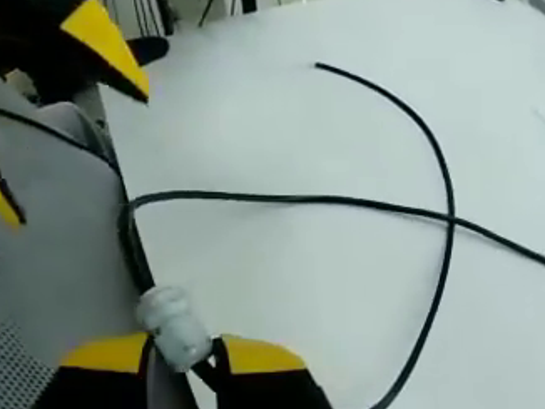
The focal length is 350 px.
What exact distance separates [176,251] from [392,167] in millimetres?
231

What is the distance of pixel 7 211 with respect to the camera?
0.10 meters

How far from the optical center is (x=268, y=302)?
272 millimetres

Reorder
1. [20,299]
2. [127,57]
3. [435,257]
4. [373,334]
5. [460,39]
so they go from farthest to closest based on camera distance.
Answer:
1. [460,39]
2. [435,257]
3. [373,334]
4. [20,299]
5. [127,57]

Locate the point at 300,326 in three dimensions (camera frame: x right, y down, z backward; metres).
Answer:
(0.024, 0.093, -0.260)

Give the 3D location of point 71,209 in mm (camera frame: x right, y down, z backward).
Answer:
(-166, 6, -259)

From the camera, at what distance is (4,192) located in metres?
0.10

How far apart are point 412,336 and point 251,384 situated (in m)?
0.22

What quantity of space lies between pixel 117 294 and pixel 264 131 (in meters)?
0.23

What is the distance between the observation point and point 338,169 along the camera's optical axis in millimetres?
355

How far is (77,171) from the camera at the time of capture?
0.29 m

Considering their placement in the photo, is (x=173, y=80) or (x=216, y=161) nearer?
(x=216, y=161)

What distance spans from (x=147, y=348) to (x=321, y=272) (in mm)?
206

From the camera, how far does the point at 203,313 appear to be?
10.43 inches

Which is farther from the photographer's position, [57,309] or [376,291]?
[376,291]

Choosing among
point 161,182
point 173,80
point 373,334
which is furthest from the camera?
point 173,80

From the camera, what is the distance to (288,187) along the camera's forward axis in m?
0.34

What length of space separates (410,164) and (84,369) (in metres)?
0.35

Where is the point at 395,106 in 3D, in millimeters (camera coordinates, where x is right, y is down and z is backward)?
(160, -119, -417)

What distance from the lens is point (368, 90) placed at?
436 mm

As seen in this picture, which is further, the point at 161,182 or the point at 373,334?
the point at 161,182

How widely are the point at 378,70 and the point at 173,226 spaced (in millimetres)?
357

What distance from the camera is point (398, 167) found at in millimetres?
356
